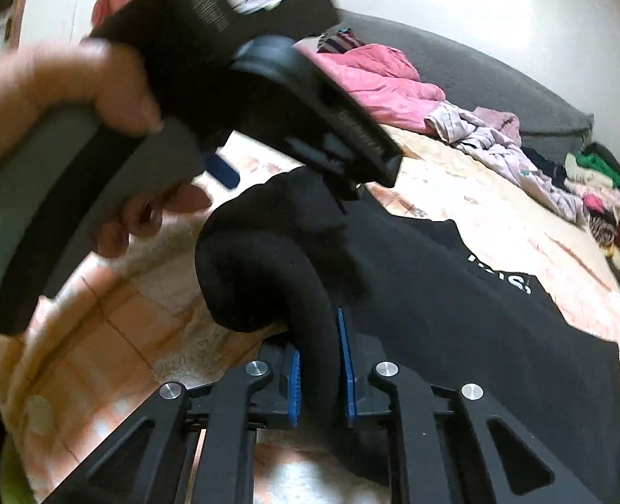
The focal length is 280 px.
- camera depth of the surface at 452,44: 1394 mm
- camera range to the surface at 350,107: 98 mm
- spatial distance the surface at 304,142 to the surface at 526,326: 227 mm
